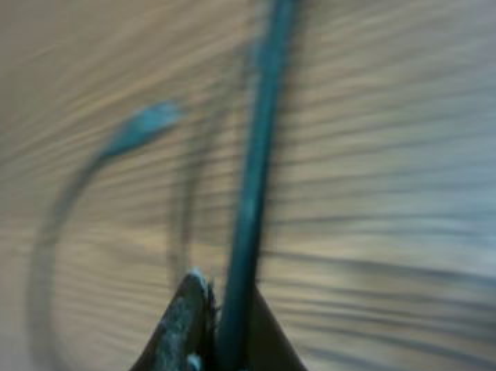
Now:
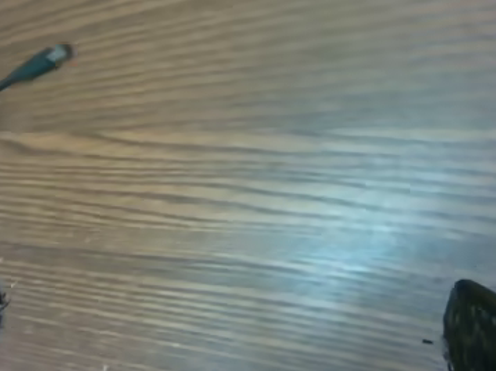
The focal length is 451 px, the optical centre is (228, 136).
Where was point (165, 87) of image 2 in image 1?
[295, 157]
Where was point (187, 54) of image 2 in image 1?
[323, 96]
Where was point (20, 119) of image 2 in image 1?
[114, 213]
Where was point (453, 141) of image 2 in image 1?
out of view
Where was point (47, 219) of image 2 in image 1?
hidden
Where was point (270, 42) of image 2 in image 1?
[477, 51]
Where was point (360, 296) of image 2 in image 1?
out of view
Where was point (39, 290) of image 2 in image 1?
out of view
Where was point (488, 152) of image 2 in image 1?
out of view
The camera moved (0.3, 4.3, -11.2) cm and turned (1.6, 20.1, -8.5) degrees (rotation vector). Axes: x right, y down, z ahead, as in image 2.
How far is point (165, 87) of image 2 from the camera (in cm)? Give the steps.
In image 1: (295, 157)
Lens distortion: small
Without the rotation = (295, 157) rotated by (-1.6, -20.1, 8.5) degrees = (131, 168)
Disparity in y = 168 - 87 = 81 px
Pixels from centre = 168 - 136 = 32 px
Depth = (focal length * move down - pixels from centre * move ahead) / disparity = (451 * 4.3 - 32 * (-11.2)) / 81 = (1939.3 - (-358.4)) / 81 = 2297.7 / 81 = 28.4 cm
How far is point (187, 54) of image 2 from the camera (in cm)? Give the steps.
In image 1: (323, 96)
Lens distortion: small
Without the rotation = (323, 96) rotated by (-1.6, -20.1, 8.5) degrees = (167, 112)
Disparity in y = 112 - 54 = 58 px
Pixels from centre = 112 - 136 = -24 px
Depth = (focal length * move down - pixels from centre * move ahead) / disparity = (451 * 4.3 - (-24) * (-11.2)) / 58 = (1939.3 - 268.8) / 58 = 1670.5 / 58 = 28.8 cm
